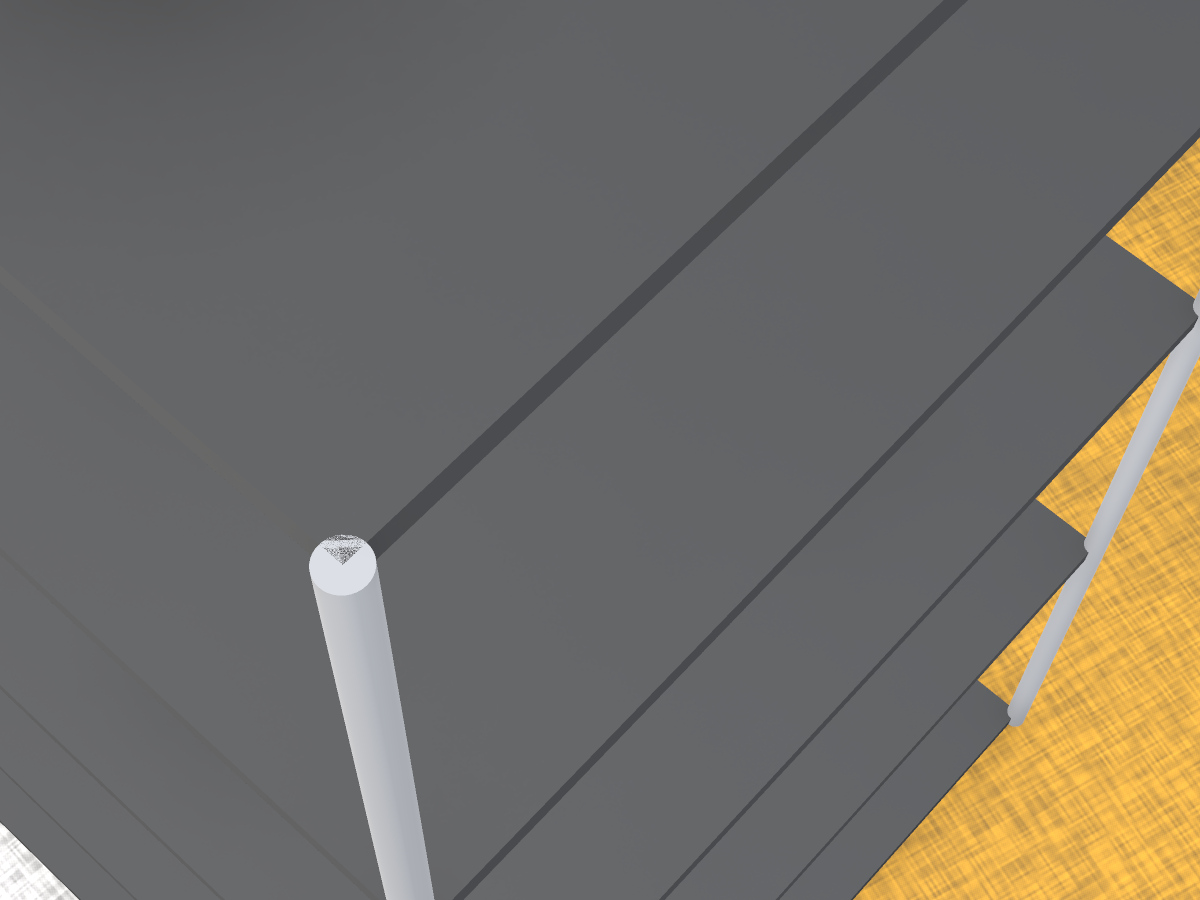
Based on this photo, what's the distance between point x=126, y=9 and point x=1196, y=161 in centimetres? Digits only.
85.6

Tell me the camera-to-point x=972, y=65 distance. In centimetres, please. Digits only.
51.9

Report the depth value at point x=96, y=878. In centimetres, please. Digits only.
92.9

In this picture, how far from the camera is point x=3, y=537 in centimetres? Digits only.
46.3

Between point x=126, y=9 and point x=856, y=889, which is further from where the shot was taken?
point x=856, y=889

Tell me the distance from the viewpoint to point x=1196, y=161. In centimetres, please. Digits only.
110.2

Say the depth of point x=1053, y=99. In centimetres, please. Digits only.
51.5

